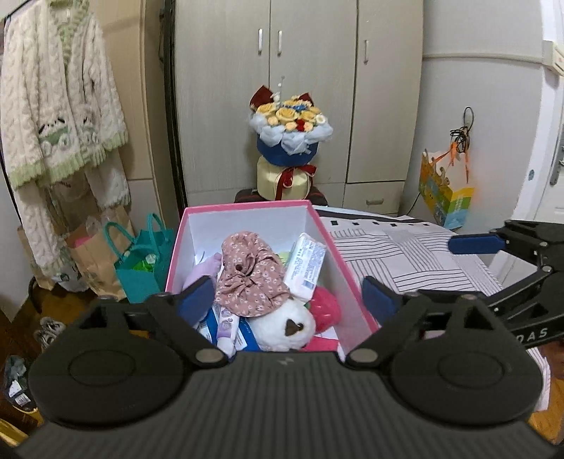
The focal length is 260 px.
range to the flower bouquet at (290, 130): 74 centimetres
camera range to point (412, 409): 4 centimetres
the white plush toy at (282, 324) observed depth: 27 centimetres
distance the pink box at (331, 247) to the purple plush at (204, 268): 17 centimetres
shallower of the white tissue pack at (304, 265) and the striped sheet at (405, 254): the white tissue pack
